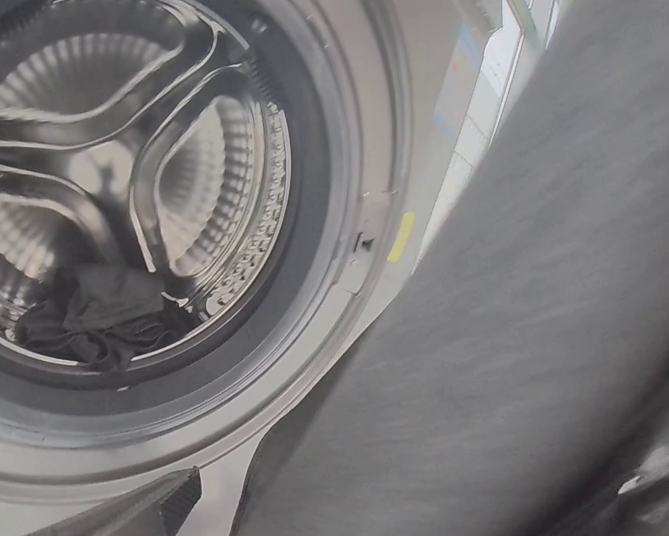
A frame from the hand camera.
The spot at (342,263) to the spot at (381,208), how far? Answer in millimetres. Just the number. 63
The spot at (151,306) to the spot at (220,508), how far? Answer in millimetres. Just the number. 259
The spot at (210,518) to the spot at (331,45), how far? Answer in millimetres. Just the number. 487
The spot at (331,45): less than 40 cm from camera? Yes.
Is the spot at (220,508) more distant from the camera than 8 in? Yes.
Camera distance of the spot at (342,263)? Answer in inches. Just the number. 10.8
